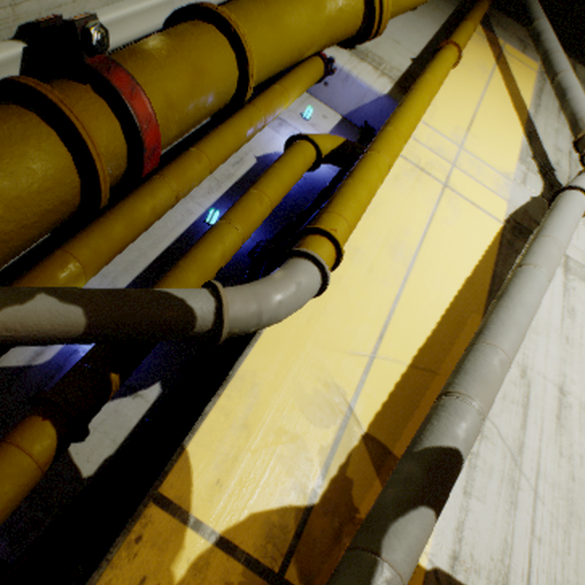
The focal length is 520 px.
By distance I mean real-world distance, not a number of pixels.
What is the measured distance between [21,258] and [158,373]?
1134mm

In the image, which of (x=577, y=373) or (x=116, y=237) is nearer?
(x=116, y=237)

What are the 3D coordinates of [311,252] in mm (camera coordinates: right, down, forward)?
(88, -207, 2927)

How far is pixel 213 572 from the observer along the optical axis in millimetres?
2022

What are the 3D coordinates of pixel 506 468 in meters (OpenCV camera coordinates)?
(1.27, 1.07, 3.17)

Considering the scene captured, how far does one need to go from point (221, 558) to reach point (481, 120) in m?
6.05

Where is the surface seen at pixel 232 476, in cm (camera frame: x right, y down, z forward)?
(-29, 87, 234)

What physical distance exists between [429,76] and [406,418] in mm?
3848

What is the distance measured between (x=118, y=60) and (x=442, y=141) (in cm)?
347

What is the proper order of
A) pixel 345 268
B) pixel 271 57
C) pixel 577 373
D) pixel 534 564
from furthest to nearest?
pixel 271 57
pixel 577 373
pixel 345 268
pixel 534 564

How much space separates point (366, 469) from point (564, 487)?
1.43 meters

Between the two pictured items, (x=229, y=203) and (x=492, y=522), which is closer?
(x=492, y=522)

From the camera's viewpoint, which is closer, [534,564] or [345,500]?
[345,500]

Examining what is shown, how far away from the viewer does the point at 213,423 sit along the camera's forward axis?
2472 mm

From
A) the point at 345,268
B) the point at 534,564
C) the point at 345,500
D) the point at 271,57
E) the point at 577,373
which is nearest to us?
the point at 345,500

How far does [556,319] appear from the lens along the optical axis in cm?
451

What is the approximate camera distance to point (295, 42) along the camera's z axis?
5356 mm

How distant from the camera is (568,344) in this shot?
171 inches

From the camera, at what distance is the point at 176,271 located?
3.06 metres

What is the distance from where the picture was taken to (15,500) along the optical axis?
1.94m

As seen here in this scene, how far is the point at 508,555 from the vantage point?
2768 mm

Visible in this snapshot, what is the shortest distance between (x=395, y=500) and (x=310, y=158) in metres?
3.19

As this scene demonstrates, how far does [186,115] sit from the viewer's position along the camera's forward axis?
4068 millimetres
